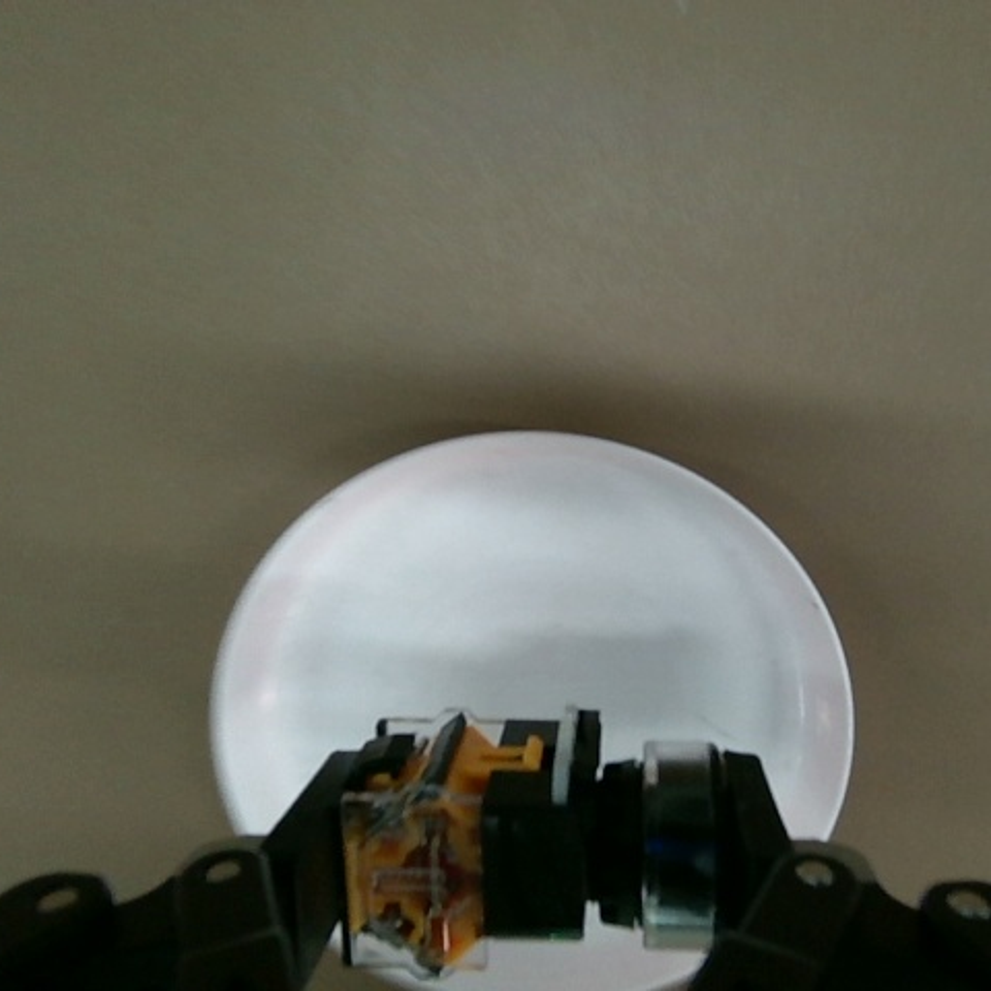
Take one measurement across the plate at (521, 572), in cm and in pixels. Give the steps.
Actual size ≈ 17.0 cm
Opposite edges: (228, 631), (837, 635)
Apparent size = √((837 - 228)² + (635 - 631)²) = 609 px
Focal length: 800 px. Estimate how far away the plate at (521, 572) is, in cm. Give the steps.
Distance from the camera = focal length · actual size / apparent size = 800 · 17.0 / 609 = 22.3 cm
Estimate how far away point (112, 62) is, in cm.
20.8
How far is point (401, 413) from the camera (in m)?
0.228
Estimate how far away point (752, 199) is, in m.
0.217
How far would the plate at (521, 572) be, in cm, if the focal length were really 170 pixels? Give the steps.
Distance from the camera = focal length · actual size / apparent size = 170 · 17.0 / 609 = 4.7 cm
